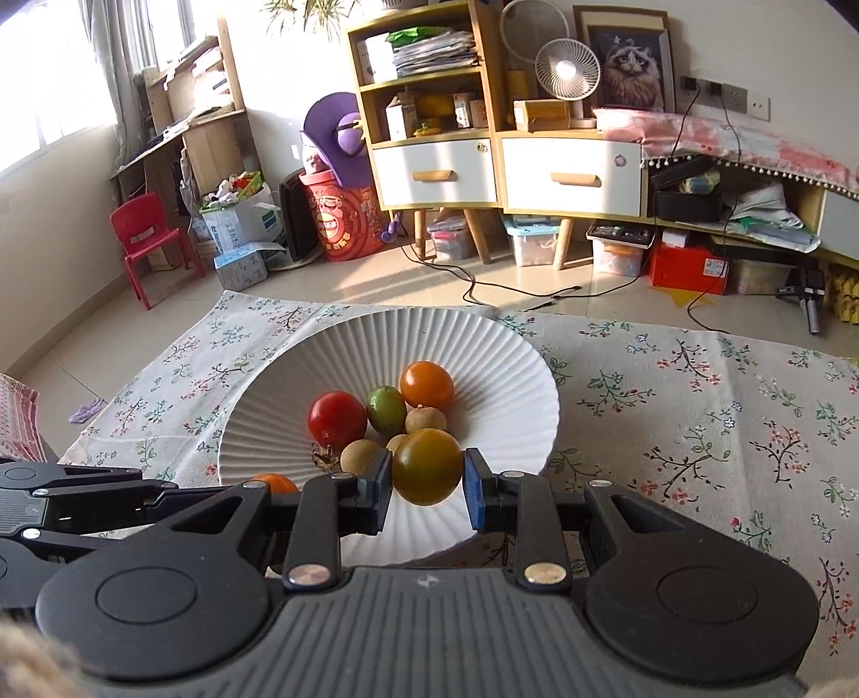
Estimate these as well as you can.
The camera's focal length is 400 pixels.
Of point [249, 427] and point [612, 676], point [249, 427] is lower.
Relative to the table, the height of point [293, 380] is 0.029 m.
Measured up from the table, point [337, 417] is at 0.035 m.
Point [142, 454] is 0.000 m above the table.
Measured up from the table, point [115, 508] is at 0.096 m.
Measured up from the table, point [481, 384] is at 0.020 m.
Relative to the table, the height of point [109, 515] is 0.096 m.
